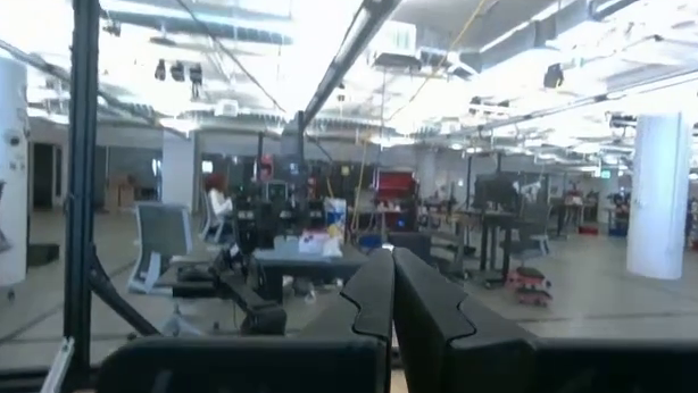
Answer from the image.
From the look of it, pixel x=183, y=286 is 4.1 ft from the camera.
distance from pixel x=193, y=264 to pixel x=183, y=286 is roughly 0.5 ft
The vector from pixel x=680, y=266 to pixel x=641, y=266 has a length of 1.3 ft.
Straight-line distance, pixel x=255, y=19 to pixel x=543, y=273: 14.8 ft.
